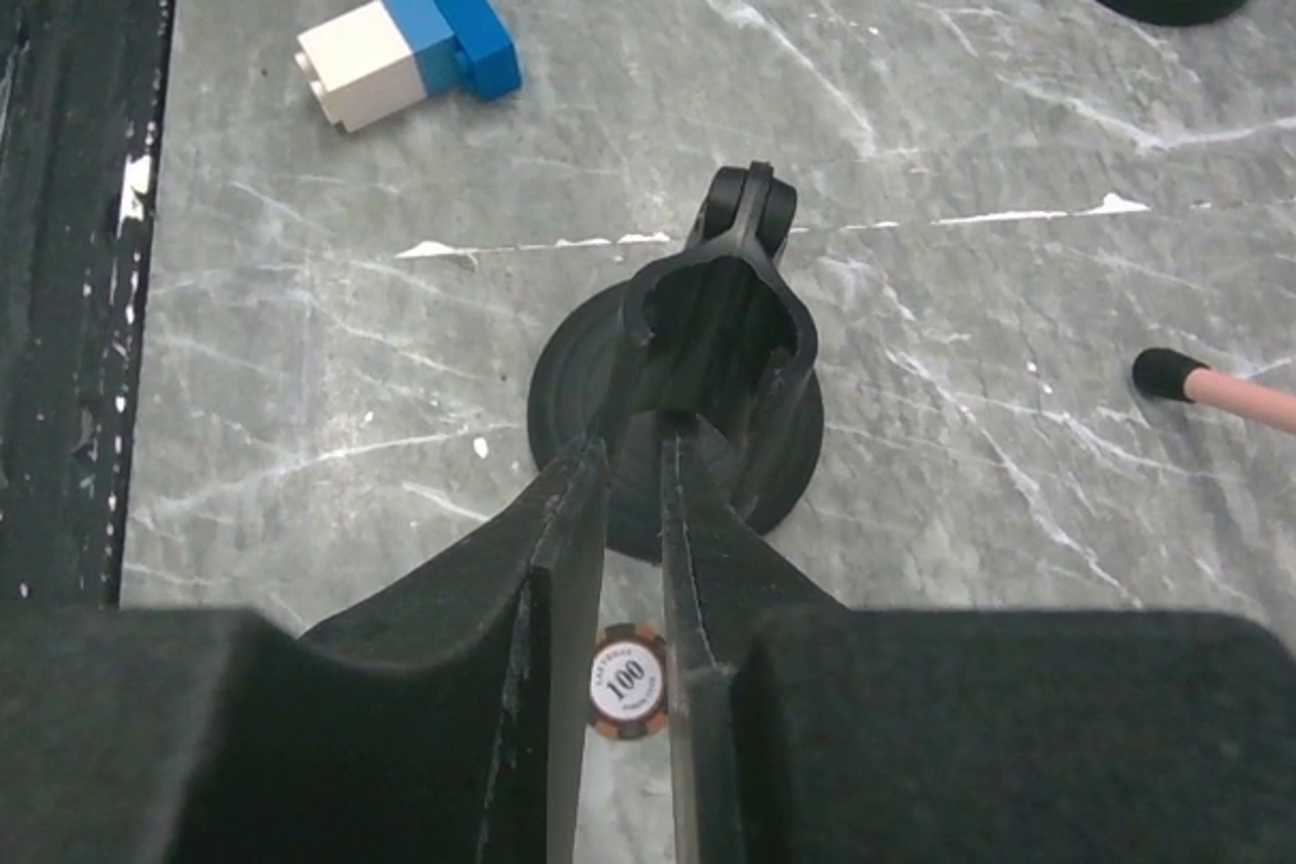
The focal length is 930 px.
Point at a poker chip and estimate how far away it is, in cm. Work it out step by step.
Position in the image: (630, 649)
Opposite edges: (627, 624), (627, 739)
Size in the image = 739 - 624 = 115 px
Actual size ≈ 4.0 cm
Depth = focal length · actual size / size in the image = 930 · 4.0 / 115 = 32.3 cm
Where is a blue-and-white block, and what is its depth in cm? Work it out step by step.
Position in the image: (423, 41)
Opposite edges: (320, 102), (489, 5)
Size in the image = √((489 - 320)² + (102 - 5)²) = 195 px
Actual size ≈ 8.1 cm
Depth = focal length · actual size / size in the image = 930 · 8.1 / 195 = 38.6 cm
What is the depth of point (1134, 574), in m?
0.358
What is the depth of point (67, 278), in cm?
37.5
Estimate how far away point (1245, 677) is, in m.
0.032
